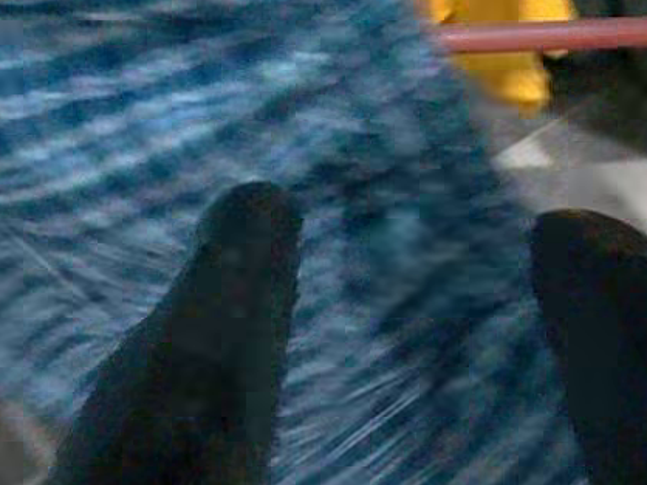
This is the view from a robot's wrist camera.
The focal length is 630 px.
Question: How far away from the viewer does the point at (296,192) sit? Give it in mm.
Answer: Looks like 116 mm.

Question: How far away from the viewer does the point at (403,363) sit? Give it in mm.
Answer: Looks like 128 mm.

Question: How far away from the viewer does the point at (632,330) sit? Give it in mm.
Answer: Looks like 65 mm.

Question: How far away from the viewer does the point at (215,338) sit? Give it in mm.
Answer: Looks like 65 mm.

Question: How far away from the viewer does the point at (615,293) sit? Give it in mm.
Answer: Looks like 70 mm.

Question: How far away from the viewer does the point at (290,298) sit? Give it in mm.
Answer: Looks like 84 mm.

